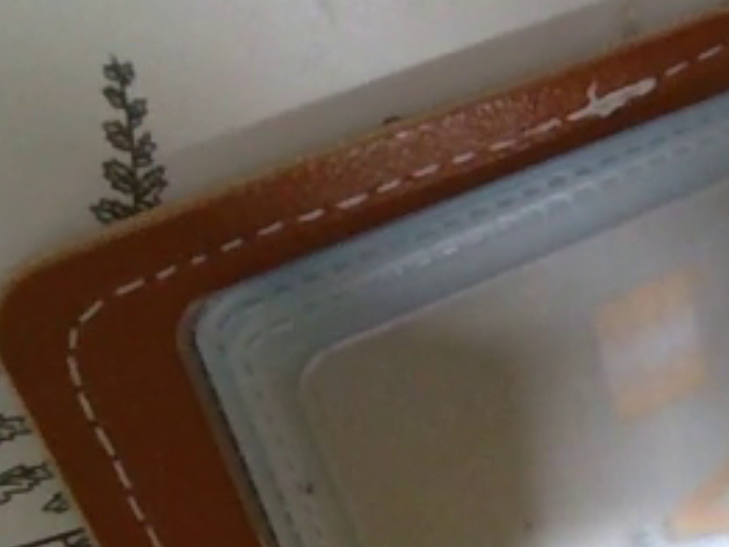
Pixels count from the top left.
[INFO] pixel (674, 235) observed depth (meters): 0.082
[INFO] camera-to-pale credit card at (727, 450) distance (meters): 0.089
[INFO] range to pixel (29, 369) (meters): 0.075
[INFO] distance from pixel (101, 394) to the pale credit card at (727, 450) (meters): 0.051
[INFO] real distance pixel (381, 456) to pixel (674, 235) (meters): 0.028
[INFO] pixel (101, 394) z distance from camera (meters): 0.076
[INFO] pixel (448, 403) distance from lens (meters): 0.081
